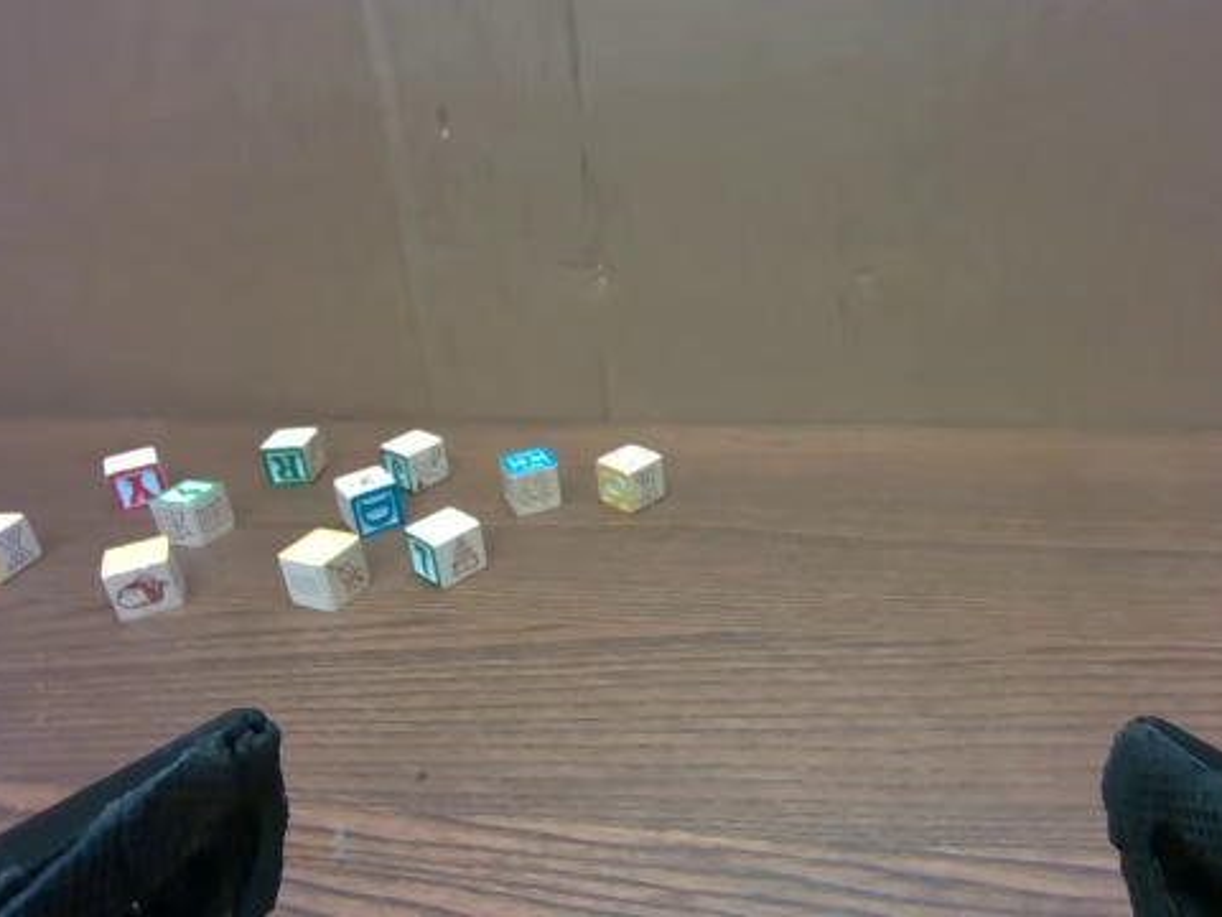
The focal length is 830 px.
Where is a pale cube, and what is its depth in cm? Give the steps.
Pixel: (141, 574)
Endpoints: (131, 543), (152, 611)
Size in pixels = √((152 - 131)² + (611 - 543)²) = 71 px
Physical size ≈ 4.0 cm
Distance from the camera = focal length × physical size / size in pixels = 830 × 4.0 / 71 = 46.8 cm
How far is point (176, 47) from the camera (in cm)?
57.2
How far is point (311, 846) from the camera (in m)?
0.306
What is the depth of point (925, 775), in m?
0.326
